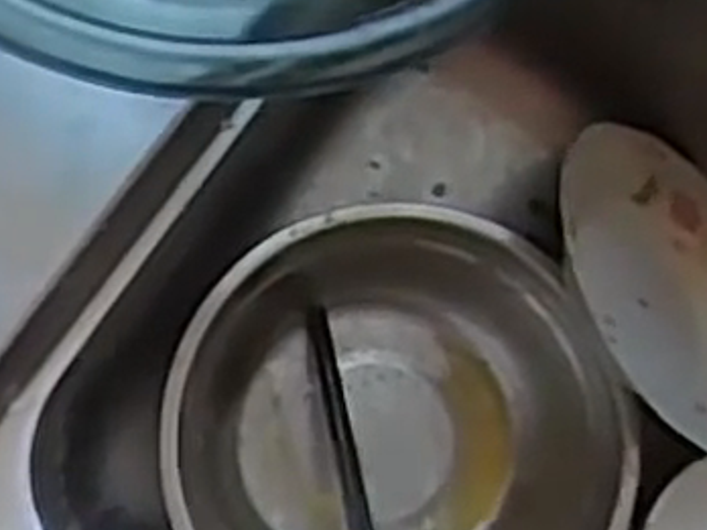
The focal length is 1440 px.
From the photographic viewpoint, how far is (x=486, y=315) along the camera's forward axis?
76.8 cm

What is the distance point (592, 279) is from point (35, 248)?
0.292 m

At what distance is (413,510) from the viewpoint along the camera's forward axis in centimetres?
78.9

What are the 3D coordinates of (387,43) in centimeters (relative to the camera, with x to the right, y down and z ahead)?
(1.0, -6.9, 45.0)

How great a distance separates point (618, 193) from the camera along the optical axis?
758 millimetres

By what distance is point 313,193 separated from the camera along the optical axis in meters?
0.780

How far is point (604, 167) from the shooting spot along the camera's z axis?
2.430ft

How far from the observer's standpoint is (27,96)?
55.5cm

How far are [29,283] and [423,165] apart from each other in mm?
306

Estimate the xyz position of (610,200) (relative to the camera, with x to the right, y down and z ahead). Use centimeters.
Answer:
(12.8, -3.3, 74.7)

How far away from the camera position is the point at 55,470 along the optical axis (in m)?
0.647

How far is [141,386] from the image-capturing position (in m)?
0.741

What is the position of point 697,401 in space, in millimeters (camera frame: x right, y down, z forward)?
(171, 69, 746)

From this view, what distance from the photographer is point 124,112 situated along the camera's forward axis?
1.822 ft
